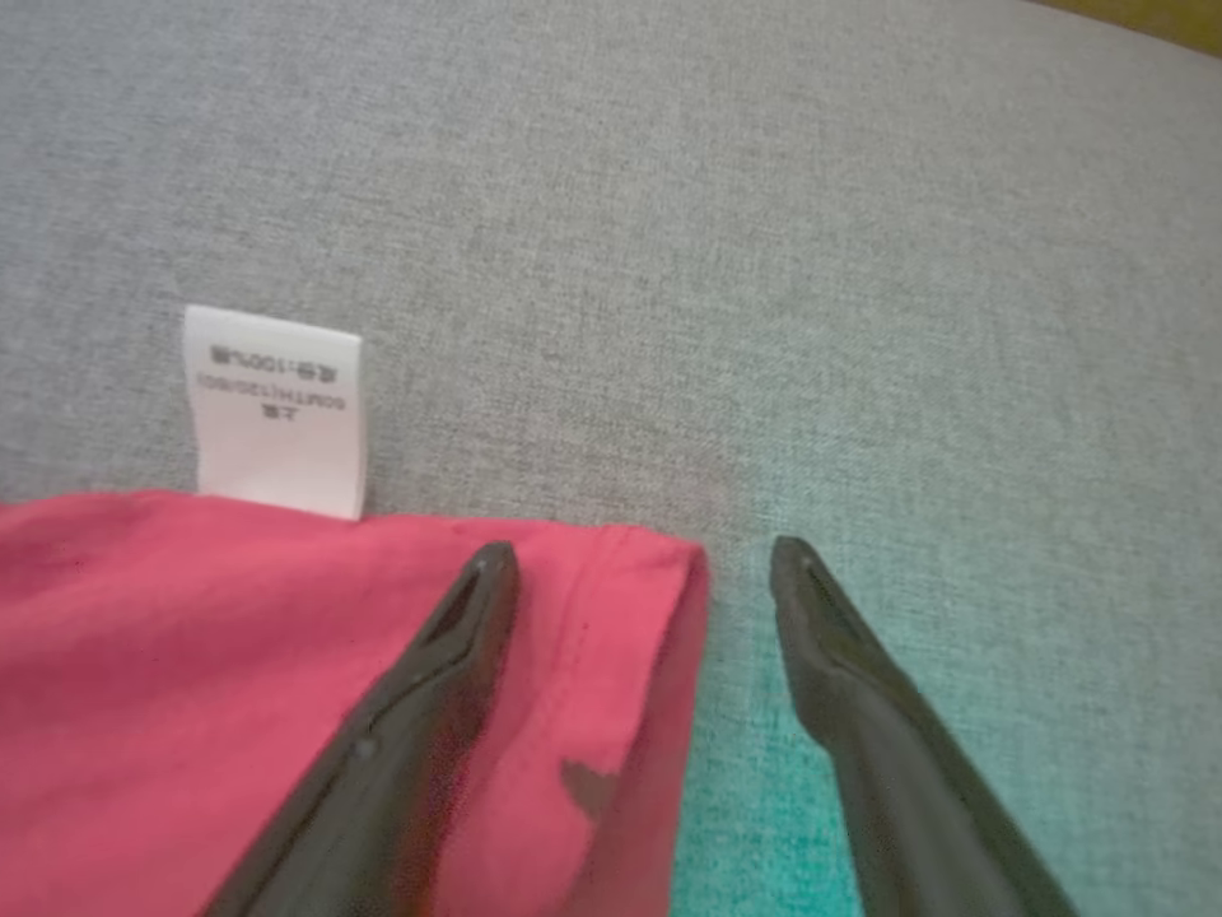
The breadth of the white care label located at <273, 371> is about 3 centimetres.
